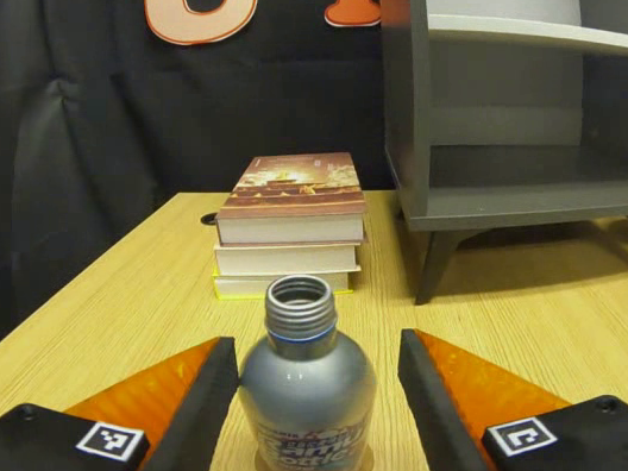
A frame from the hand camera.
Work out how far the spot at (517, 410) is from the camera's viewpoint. 8.7 centimetres
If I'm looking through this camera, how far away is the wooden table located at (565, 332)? 34.3 centimetres
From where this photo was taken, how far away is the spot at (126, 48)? 72.2 centimetres
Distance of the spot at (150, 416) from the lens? 9.1 centimetres
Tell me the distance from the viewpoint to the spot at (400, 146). 41.8 centimetres
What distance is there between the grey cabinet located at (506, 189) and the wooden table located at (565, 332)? 20.1 centimetres
